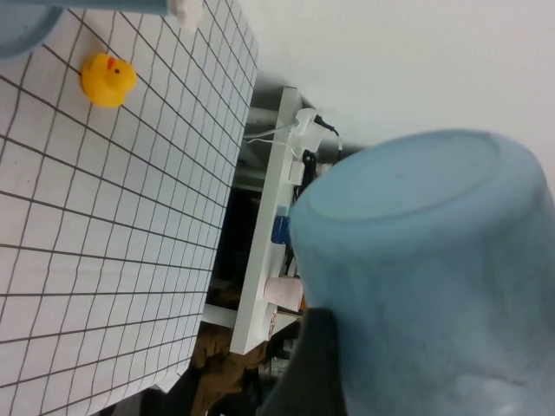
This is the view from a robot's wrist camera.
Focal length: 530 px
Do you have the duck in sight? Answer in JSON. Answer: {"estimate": true}
